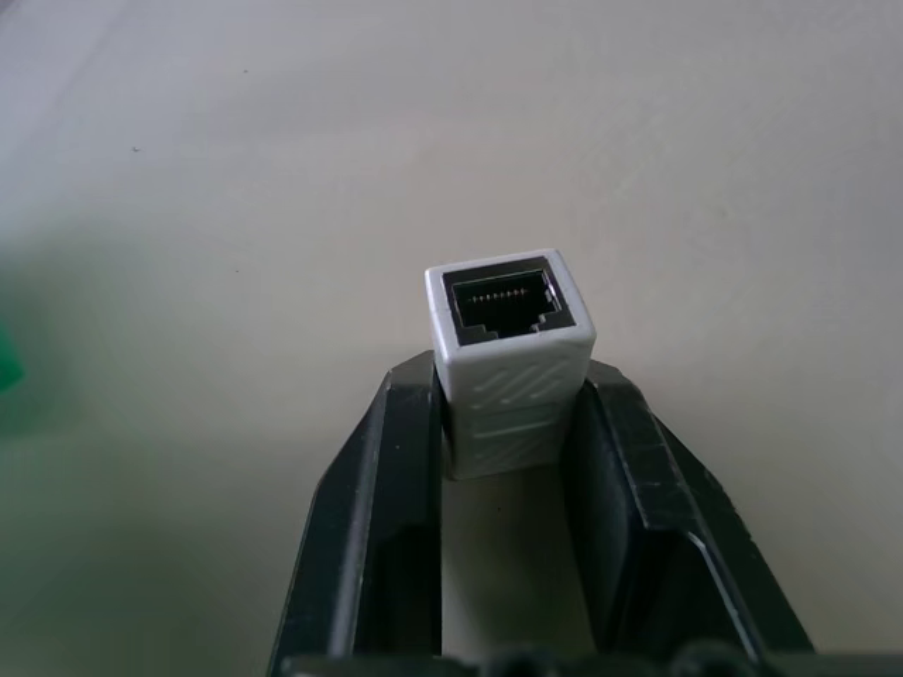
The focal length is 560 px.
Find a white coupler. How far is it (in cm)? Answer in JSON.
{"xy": [508, 340], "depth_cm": 7.3}
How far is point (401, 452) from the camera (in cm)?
6.8
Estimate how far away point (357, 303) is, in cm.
12.4
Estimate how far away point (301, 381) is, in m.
0.112
